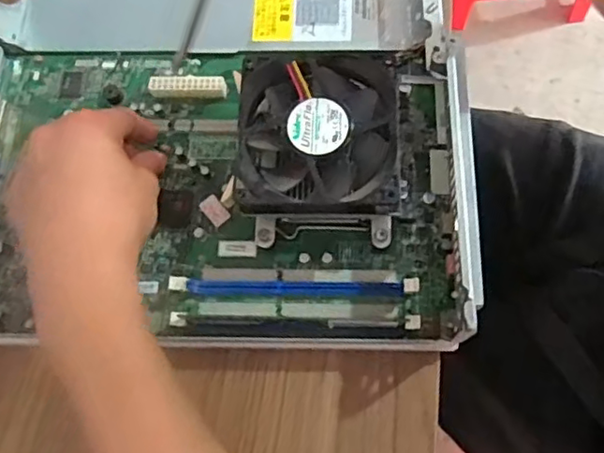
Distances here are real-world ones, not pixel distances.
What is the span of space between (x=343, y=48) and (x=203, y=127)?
11.5 centimetres

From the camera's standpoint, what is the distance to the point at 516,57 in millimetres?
1217

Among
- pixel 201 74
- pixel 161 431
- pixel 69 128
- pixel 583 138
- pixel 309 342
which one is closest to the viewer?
pixel 161 431

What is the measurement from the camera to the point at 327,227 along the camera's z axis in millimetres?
392

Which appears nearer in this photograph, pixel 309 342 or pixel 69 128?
pixel 69 128

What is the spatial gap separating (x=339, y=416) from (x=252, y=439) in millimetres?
53

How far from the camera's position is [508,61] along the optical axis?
1.21 meters

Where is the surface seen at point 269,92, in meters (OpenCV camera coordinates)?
(-0.019, -0.080, 0.354)

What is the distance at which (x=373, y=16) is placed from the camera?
0.44 m

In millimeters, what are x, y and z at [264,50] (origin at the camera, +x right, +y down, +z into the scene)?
(-27, -128, 427)

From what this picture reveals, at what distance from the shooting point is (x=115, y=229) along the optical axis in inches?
11.95

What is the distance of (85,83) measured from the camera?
0.43 metres

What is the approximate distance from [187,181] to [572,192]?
11.46 inches

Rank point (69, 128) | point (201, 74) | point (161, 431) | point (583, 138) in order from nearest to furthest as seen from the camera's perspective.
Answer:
point (161, 431), point (69, 128), point (201, 74), point (583, 138)

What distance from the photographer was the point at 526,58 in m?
1.21

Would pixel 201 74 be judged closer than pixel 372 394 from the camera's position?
No

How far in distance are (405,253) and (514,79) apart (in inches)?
37.43

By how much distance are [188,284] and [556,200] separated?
0.28 metres

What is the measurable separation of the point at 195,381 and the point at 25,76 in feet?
0.82

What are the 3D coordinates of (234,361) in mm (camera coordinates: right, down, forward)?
(-40, 81, 385)

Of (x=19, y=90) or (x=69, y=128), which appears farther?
(x=19, y=90)

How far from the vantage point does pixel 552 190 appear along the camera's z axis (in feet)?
1.52

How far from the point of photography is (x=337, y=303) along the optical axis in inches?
15.03
